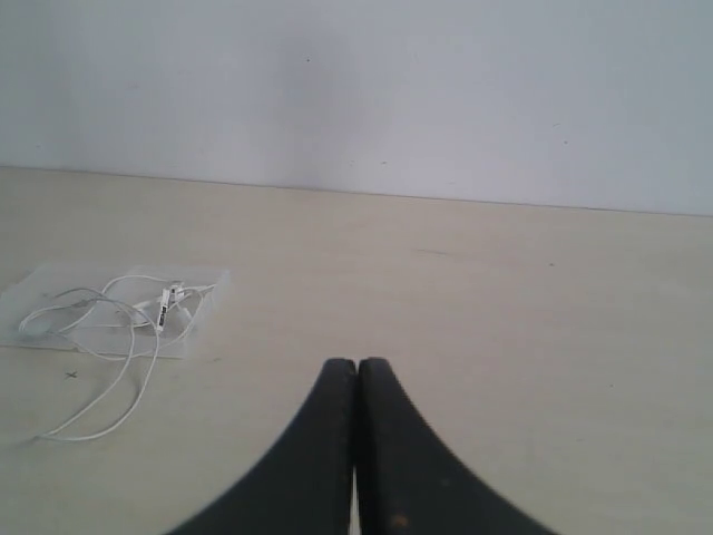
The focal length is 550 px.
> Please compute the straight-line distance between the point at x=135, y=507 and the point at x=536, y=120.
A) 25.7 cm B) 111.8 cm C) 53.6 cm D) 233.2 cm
C) 53.6 cm
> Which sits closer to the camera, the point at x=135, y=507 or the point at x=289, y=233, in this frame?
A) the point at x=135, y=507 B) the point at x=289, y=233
A) the point at x=135, y=507
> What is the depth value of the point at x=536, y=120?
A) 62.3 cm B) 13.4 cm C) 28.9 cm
A) 62.3 cm
